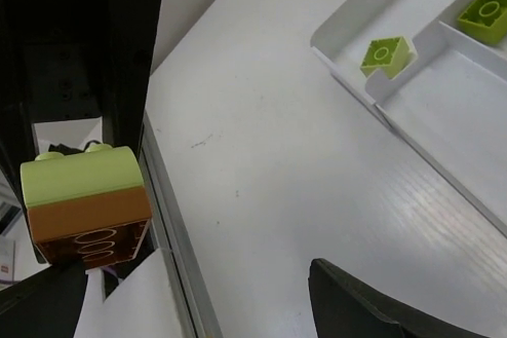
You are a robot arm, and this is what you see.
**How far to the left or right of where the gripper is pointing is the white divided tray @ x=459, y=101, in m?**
0.21 meters right.

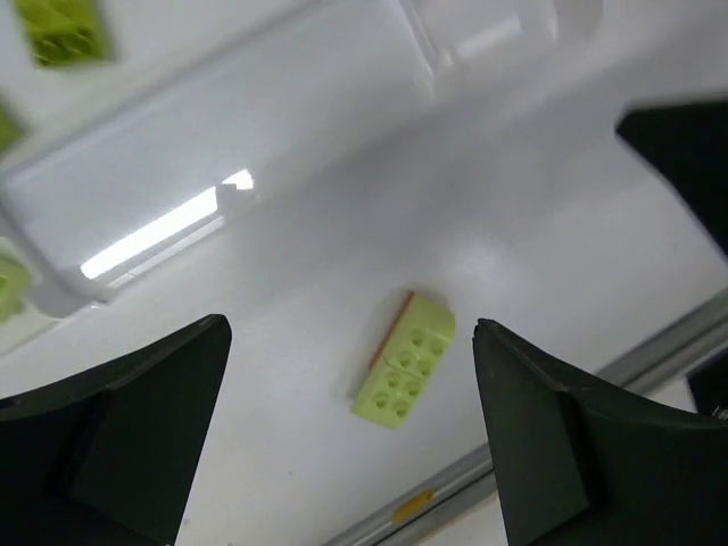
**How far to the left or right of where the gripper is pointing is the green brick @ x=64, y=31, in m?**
0.14 meters left.

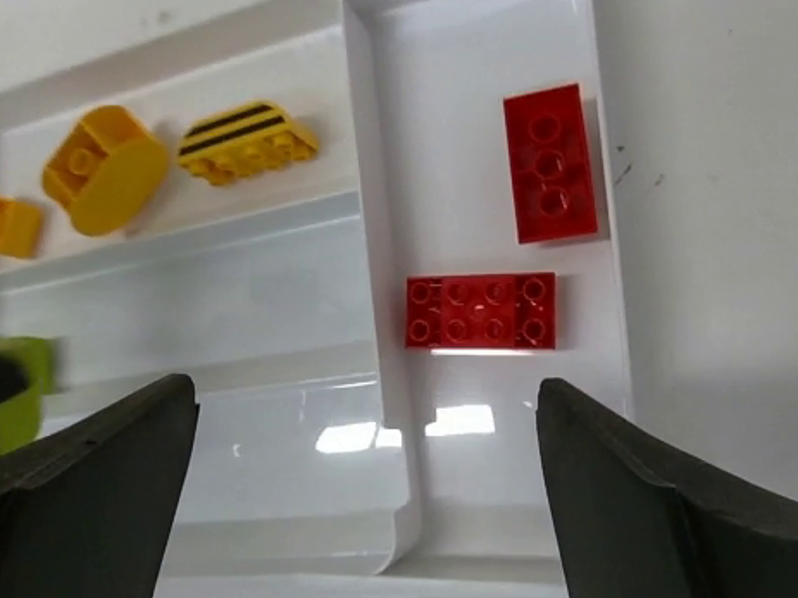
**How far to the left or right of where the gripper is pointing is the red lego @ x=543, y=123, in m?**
0.07 meters right.

